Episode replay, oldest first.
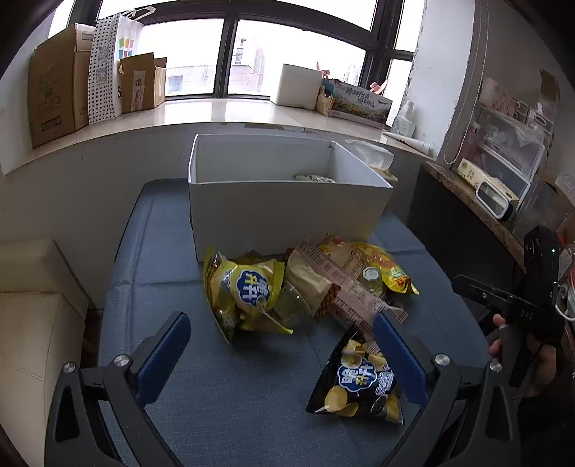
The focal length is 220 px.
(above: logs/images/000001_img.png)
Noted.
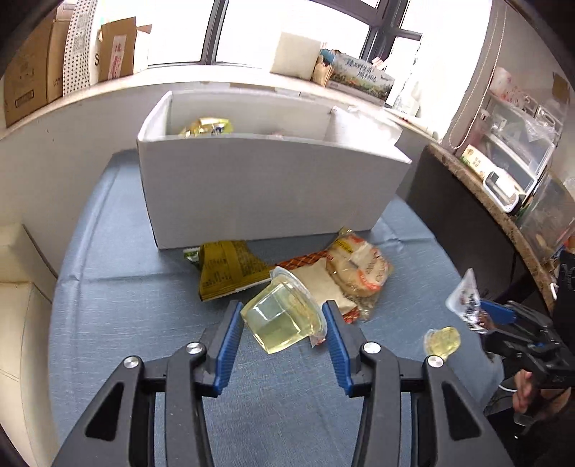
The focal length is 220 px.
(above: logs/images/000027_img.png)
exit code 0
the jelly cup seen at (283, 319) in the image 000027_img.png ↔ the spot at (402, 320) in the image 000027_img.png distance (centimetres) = 18.5
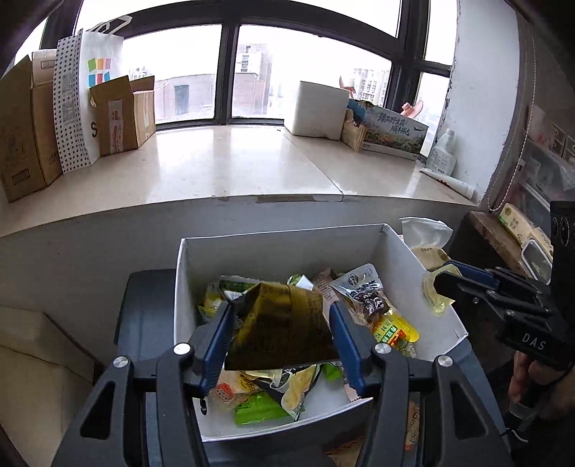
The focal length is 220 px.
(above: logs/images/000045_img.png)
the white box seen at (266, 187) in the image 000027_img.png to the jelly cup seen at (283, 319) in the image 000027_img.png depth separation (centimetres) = 8.9
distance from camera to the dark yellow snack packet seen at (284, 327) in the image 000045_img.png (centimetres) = 10.3
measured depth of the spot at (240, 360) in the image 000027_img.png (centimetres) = 15.9
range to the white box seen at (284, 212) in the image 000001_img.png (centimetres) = 27.4
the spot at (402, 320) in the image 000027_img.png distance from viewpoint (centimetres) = 21.8
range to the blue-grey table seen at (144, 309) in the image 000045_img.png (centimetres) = 28.3
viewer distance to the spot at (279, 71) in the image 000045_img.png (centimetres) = 61.8
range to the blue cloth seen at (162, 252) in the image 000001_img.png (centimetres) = 29.0
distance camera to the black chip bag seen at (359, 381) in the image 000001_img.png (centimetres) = 17.7
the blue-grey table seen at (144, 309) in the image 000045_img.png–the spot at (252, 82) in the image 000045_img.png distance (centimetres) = 78.5
